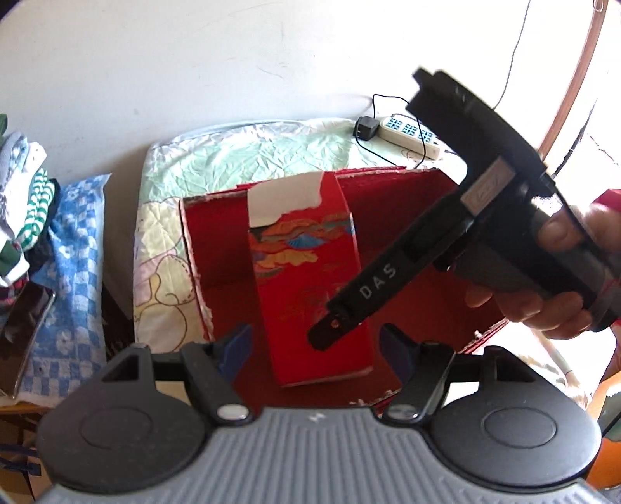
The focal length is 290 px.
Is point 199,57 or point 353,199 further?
point 199,57

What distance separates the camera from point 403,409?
2.37 inches

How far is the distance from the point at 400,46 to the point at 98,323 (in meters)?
0.774

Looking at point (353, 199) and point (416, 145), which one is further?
point (416, 145)

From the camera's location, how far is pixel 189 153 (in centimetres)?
45.3

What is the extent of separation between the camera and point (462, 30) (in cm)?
51.0

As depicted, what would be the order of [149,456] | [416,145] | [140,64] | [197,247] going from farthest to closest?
1. [416,145]
2. [140,64]
3. [197,247]
4. [149,456]

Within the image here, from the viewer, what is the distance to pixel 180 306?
0.273 meters

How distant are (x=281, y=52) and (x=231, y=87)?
4.76 inches

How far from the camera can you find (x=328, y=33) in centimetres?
45.1

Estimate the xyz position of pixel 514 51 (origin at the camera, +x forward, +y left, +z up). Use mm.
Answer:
(597, -652, 683)

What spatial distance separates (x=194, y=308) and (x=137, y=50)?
0.456 metres

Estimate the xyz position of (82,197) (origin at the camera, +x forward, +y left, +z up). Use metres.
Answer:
(0.358, 0.402, 0.099)

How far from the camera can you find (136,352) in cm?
7.9

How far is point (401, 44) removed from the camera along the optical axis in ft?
1.685

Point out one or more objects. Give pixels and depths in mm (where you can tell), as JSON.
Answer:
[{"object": "large red box", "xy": [217, 240], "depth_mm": 244}, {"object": "blue checked cloth", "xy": [66, 248]}, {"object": "tall red carton", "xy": [311, 279], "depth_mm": 208}, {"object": "power strip", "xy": [411, 136], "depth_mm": 582}, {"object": "pale green quilt", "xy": [248, 155], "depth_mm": 479}]

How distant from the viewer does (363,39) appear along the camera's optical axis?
0.481 metres

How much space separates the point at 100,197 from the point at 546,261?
552mm
